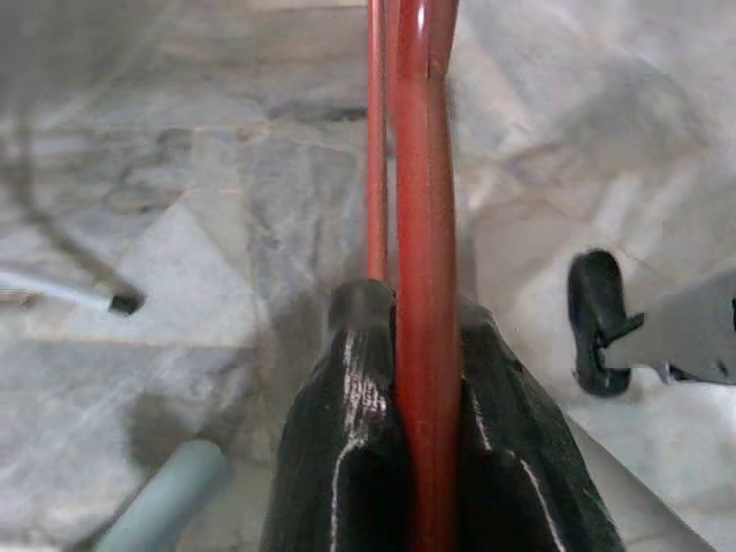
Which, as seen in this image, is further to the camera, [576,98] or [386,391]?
[576,98]

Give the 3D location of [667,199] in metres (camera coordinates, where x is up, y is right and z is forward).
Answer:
(0.106, 0.405, 0.641)

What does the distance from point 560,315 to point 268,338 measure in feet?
1.334

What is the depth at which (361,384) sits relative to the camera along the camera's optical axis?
62 mm

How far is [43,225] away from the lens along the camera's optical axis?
684mm

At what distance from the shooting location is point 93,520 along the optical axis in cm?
67.8

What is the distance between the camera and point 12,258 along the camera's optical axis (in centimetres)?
68.6

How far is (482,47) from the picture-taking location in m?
0.653

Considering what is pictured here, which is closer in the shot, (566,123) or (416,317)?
(416,317)

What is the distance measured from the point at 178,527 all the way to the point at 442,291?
600 mm

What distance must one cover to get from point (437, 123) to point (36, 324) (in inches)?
31.55

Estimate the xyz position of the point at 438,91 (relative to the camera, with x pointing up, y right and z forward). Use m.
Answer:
(0.027, 0.010, 0.068)

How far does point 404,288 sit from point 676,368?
1.507ft

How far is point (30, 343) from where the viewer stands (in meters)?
0.685

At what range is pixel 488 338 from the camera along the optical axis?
6.8cm

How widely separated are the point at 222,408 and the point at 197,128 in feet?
1.321

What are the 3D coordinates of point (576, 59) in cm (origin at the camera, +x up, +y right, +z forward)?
(30.2, 28.4, 64.9)

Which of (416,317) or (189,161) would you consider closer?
(416,317)

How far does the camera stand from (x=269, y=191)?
2.174 ft

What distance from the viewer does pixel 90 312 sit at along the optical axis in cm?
67.8

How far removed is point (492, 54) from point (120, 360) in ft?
2.249
